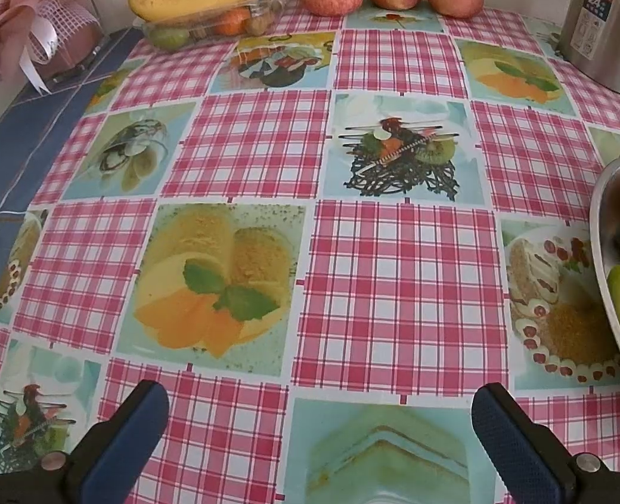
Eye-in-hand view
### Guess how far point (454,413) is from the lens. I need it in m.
0.171 m

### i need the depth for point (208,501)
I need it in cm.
15.9 cm

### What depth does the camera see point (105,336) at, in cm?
21.7 cm

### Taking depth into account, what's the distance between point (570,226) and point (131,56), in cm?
54.3 cm

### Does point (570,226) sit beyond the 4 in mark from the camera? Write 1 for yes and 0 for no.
1

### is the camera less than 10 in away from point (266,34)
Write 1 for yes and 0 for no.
0

